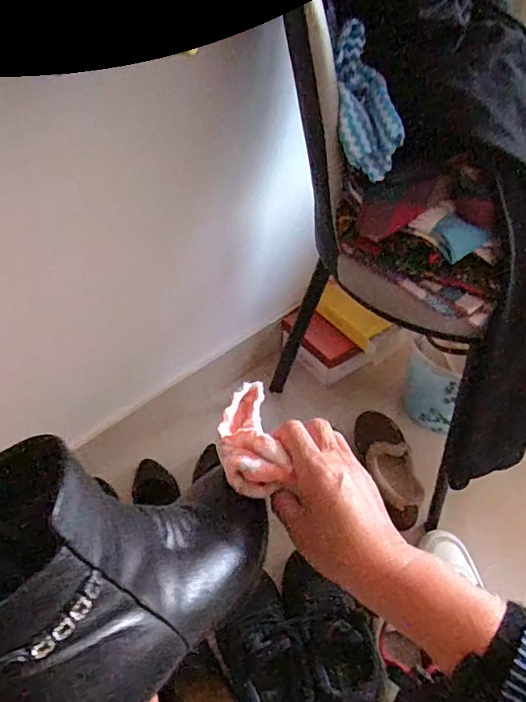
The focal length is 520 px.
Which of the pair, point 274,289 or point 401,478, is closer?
point 401,478

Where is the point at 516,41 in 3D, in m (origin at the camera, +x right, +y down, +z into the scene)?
(0.304, -0.371, 0.627)

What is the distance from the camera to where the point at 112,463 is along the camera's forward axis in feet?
3.115

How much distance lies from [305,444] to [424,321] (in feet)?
1.207

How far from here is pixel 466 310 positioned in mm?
647

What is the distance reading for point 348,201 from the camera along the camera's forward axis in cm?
69.9

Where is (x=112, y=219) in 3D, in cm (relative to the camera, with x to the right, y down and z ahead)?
(-29.2, -25.3, 101.0)

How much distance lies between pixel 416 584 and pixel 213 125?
2.788ft

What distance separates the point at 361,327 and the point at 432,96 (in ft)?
1.750

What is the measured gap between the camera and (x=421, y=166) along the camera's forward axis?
629 millimetres

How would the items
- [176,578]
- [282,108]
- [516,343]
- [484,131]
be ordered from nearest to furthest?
[176,578]
[484,131]
[516,343]
[282,108]

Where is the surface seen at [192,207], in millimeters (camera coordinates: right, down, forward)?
(-138, -278, 1015)

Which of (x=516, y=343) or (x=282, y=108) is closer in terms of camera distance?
(x=516, y=343)

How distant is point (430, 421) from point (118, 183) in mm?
760

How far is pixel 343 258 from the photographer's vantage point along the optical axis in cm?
74.5

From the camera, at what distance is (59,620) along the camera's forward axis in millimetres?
233

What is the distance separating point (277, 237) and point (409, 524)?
595 mm

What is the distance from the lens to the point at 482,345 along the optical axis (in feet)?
2.288

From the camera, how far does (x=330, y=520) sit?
0.357 metres

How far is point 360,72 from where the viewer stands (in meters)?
0.628

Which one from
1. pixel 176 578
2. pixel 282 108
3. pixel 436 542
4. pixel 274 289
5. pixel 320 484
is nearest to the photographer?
pixel 176 578

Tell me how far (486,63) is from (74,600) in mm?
680

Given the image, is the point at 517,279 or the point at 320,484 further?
the point at 517,279
